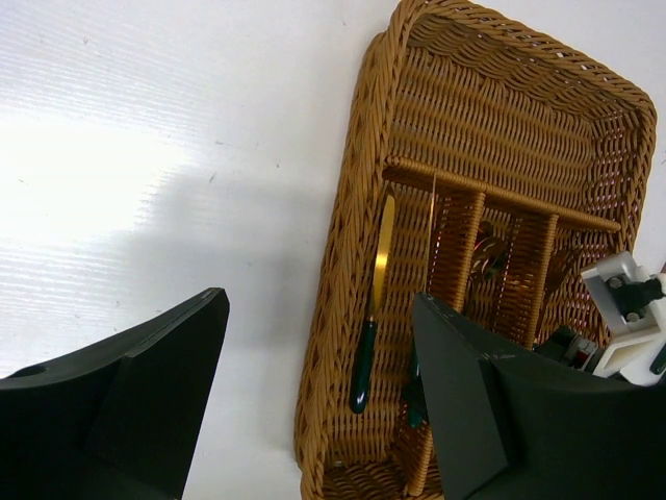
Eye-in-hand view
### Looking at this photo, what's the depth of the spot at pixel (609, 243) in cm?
The spot at pixel (609, 243) has a depth from the camera of 39.2 cm.

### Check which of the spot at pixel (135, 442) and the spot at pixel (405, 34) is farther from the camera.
For the spot at pixel (135, 442) versus the spot at pixel (405, 34), the deeper object is the spot at pixel (405, 34).

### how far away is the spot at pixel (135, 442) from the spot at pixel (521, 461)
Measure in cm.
The spot at pixel (521, 461) and the spot at pixel (135, 442) sit about 7.5 cm from each other.

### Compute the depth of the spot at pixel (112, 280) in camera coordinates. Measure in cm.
The spot at pixel (112, 280) has a depth from the camera of 28.0 cm.

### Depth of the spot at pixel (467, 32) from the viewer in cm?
The picture puts the spot at pixel (467, 32) at a depth of 30.9 cm.

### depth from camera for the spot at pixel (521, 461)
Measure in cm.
The spot at pixel (521, 461) sits 6.6 cm from the camera.

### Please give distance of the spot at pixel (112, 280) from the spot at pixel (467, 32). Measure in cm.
From the spot at pixel (112, 280) to the spot at pixel (467, 32) it is 31.7 cm.

